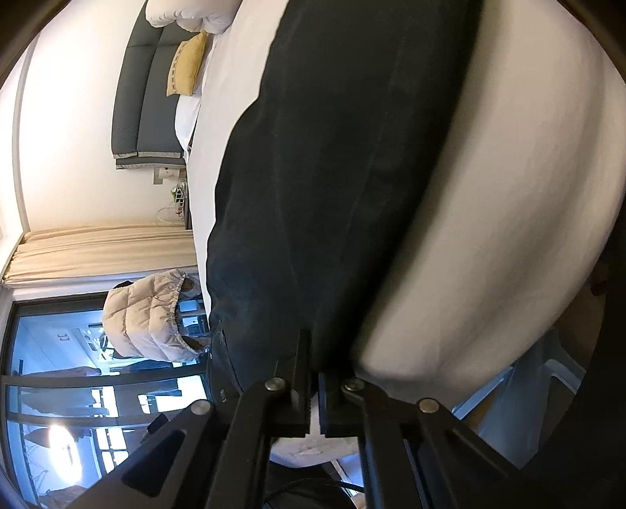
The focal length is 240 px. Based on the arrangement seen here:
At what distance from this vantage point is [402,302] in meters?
0.089

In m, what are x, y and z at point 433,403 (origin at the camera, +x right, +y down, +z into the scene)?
(0.040, 0.048, 0.063)

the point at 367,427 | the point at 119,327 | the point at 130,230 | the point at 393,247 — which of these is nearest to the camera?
the point at 367,427

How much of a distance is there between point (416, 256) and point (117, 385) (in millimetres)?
1673

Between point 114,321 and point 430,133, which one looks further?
point 114,321

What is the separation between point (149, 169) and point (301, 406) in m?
2.337

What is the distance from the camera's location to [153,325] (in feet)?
3.316

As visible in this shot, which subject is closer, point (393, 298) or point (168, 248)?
point (393, 298)

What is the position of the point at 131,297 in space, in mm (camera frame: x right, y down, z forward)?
(-976, 214, 1044)

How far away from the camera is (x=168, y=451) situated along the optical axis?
45mm

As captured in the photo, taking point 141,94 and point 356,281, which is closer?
point 356,281

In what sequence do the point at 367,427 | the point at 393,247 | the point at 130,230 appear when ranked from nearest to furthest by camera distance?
the point at 367,427
the point at 393,247
the point at 130,230

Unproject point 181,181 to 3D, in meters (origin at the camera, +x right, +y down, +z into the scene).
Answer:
(-1.220, -0.696, 2.004)

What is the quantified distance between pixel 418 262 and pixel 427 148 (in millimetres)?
41

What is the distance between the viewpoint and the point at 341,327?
4.05 inches

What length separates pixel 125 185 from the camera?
1677mm

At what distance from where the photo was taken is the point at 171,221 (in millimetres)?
2140

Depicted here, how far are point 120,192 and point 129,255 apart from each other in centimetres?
67.4

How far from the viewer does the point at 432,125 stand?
0.227 ft

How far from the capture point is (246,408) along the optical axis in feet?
0.209

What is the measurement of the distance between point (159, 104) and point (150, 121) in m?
0.157

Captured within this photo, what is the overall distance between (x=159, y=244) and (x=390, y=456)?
2109 mm

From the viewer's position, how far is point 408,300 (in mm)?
87
